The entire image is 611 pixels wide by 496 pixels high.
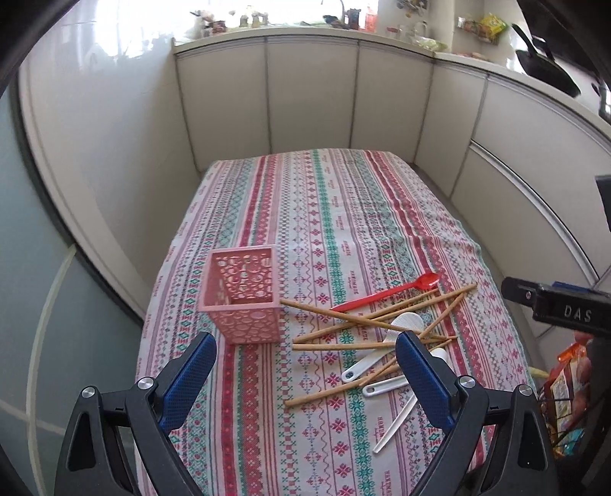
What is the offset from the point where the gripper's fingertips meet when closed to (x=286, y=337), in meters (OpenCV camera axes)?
(-0.025, 0.053, 0.160)

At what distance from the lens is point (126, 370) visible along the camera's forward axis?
1.076ft

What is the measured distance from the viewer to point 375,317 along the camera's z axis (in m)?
0.311

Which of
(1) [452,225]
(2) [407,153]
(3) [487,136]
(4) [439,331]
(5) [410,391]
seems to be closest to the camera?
(5) [410,391]

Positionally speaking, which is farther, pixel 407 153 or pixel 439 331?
pixel 407 153

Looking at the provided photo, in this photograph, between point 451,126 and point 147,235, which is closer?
point 147,235

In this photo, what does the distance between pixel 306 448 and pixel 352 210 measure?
422mm

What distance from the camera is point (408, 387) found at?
24.6 cm

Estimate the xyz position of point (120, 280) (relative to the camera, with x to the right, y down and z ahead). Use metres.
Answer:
(-0.343, 0.022, 0.333)

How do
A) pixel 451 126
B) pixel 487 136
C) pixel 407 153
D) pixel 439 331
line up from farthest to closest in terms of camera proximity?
pixel 407 153
pixel 451 126
pixel 487 136
pixel 439 331

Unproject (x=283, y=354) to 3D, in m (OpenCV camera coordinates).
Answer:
(-0.028, 0.106, 0.275)

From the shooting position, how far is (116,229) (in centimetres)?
45.4

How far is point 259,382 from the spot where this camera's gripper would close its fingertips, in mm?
166

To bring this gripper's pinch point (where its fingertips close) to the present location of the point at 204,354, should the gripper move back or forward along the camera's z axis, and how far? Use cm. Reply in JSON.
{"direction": "back", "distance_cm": 3.4}

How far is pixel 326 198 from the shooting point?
0.489 metres

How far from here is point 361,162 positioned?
1.993ft

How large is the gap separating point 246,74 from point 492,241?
122.3 cm

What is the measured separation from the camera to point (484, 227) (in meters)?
0.731

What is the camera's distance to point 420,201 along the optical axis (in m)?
0.495

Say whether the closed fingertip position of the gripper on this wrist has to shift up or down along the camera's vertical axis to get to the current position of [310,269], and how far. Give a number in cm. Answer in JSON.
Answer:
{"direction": "up", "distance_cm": 3.3}

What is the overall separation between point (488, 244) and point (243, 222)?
887 millimetres

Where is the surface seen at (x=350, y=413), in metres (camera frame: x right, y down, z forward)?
(0.050, 0.167, 0.230)

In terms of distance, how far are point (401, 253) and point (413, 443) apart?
0.302m

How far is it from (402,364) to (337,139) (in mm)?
1176

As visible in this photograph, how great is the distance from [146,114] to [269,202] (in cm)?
59.3

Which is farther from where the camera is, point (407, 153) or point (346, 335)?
point (407, 153)

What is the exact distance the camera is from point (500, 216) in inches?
24.95
